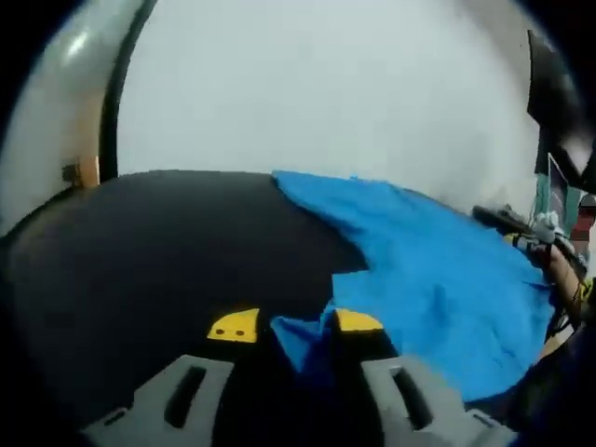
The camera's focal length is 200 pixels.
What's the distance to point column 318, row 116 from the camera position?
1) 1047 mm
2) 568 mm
2
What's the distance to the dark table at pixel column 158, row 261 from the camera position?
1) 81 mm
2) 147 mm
2
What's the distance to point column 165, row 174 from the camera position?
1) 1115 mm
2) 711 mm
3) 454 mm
3
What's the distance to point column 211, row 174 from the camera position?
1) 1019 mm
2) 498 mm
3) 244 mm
2
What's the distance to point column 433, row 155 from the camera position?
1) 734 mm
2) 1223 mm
1
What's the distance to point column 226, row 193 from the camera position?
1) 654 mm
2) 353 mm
2
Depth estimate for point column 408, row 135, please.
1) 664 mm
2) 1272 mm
1
